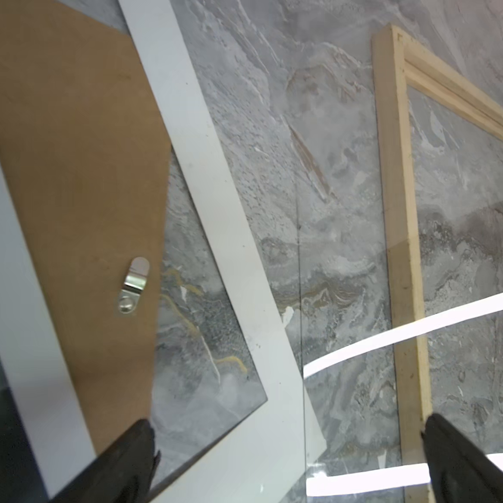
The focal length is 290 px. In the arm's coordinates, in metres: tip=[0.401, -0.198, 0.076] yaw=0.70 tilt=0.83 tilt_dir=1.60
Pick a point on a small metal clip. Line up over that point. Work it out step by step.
Small metal clip: pixel (139, 266)
Where the gripper would land: (213, 393)
Offset right in the image ≈ -0.038 m
Offset up in the image ≈ 0.056 m
Image right, in the arm's axes = (cos(yaw), sin(yaw)) = (cos(0.70), sin(0.70)) = (0.765, 0.644)
Image up, in the arm's axes = (-sin(yaw), cos(yaw)) = (-0.644, 0.765)
Move = offset right * image right + offset up * image up = -0.038 * (0.765, 0.644) + 0.056 * (-0.644, 0.765) = (-0.065, 0.018) m
New position = tip + move = (0.401, -0.198) + (-0.065, 0.018) = (0.336, -0.180) m
Length of the move = sqrt((-0.065)^2 + 0.018^2) = 0.067 m
Lined up before moving (within 0.02 m)? 0.067 >= 0.02, so no
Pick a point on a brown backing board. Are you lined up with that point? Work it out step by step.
Brown backing board: pixel (67, 101)
Where the gripper would land: (213, 393)
Offset right in the image ≈ -0.069 m
Offset up in the image ≈ 0.117 m
Image right, in the arm's axes = (cos(yaw), sin(yaw)) = (cos(0.70), sin(0.70)) = (0.765, 0.644)
Image up, in the arm's axes = (-sin(yaw), cos(yaw)) = (-0.644, 0.765)
Move = offset right * image right + offset up * image up = -0.069 * (0.765, 0.644) + 0.117 * (-0.644, 0.765) = (-0.128, 0.045) m
New position = tip + move = (0.401, -0.198) + (-0.128, 0.045) = (0.273, -0.153) m
Length of the move = sqrt((-0.128)^2 + 0.045^2) = 0.136 m
Lined up (within 0.02 m)? 0.136 >= 0.02, so no
